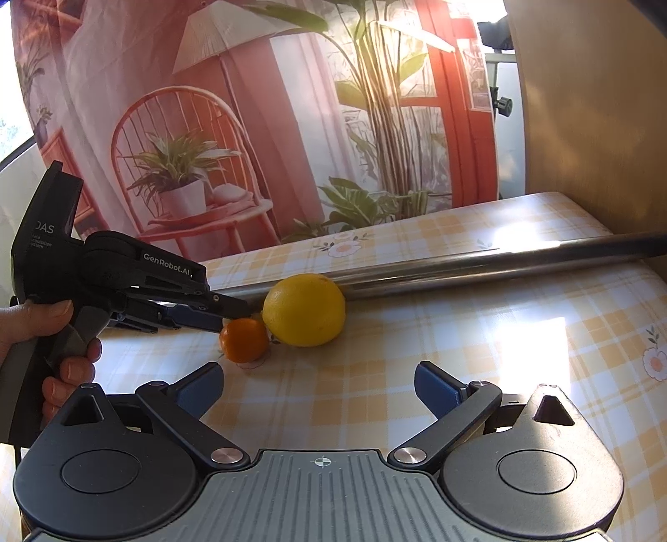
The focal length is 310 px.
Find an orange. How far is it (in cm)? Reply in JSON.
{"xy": [244, 337], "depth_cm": 23.8}
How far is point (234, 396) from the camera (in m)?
0.222
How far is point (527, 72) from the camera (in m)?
0.283
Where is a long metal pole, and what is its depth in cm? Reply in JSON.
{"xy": [482, 266], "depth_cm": 22.9}
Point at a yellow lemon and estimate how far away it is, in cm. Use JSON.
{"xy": [304, 307], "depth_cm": 21.5}
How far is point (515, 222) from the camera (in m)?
0.303
